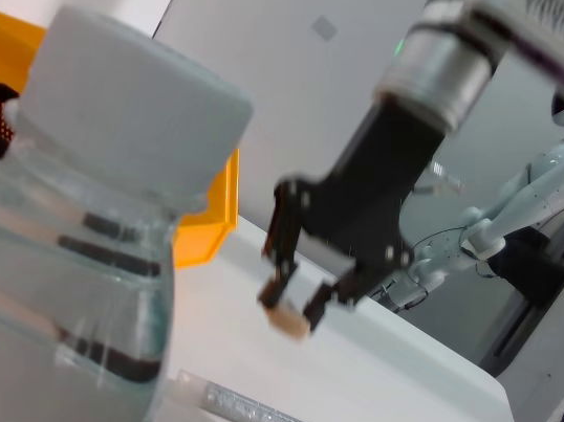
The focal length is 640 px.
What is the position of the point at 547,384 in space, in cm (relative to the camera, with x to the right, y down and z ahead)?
(77.9, 51.1, 192.2)

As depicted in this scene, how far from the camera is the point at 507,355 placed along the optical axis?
1.974 meters

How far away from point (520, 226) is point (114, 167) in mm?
1905

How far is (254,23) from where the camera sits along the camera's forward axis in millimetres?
824

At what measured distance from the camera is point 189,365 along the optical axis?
0.400 meters

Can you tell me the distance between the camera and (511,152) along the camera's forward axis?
2.238 metres

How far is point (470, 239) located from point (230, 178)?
1.482 m

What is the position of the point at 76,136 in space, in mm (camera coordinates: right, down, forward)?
(-27, -10, 83)

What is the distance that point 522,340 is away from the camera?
1.952 meters

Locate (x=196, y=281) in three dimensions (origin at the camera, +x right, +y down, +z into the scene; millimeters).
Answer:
(-72, 59, 535)

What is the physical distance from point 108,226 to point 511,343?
206.4 cm

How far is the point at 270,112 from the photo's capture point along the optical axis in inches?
32.98

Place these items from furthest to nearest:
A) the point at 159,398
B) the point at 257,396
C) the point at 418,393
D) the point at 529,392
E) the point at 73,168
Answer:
1. the point at 529,392
2. the point at 418,393
3. the point at 257,396
4. the point at 159,398
5. the point at 73,168

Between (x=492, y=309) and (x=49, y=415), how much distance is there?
87.56 inches

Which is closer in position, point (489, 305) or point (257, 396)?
point (257, 396)

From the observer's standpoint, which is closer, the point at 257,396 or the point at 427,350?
the point at 257,396

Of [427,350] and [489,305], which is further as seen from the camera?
[489,305]

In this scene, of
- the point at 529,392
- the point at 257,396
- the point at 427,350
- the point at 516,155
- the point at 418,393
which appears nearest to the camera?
the point at 257,396

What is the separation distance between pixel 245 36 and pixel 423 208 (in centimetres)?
161.2

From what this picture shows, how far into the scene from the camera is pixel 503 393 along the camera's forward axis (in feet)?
2.359

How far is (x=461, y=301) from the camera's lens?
220.3cm

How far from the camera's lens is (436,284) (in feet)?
6.352

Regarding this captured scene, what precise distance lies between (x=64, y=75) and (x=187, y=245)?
367 mm
